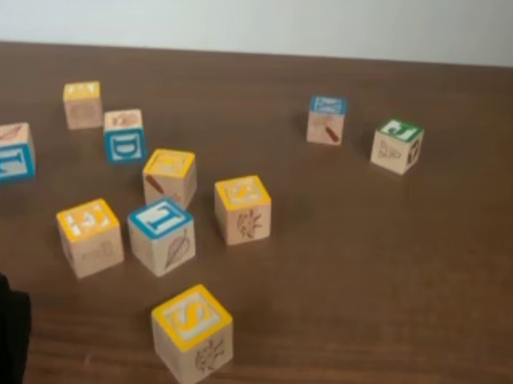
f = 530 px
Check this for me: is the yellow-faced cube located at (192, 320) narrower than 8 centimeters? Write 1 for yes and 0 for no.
1
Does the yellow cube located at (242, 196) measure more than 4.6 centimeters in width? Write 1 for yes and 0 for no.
0
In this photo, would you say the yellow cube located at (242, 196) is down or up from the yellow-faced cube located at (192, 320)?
up
